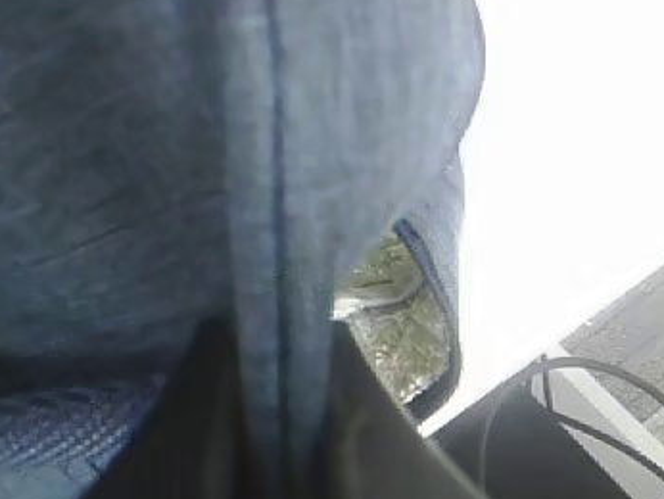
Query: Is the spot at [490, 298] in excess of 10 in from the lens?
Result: yes
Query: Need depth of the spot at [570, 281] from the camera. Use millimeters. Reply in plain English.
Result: The camera sees the spot at [570, 281] at a depth of 398 mm.
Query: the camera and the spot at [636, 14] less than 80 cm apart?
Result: yes
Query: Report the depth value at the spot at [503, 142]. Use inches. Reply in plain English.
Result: Seen from the camera, the spot at [503, 142] lies at a depth of 14.5 in.
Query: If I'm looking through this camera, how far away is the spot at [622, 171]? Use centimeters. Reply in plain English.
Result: The spot at [622, 171] appears at a camera distance of 39.6 cm.
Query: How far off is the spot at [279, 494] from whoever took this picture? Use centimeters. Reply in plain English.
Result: Looking through the camera, the spot at [279, 494] is about 9.9 cm away.
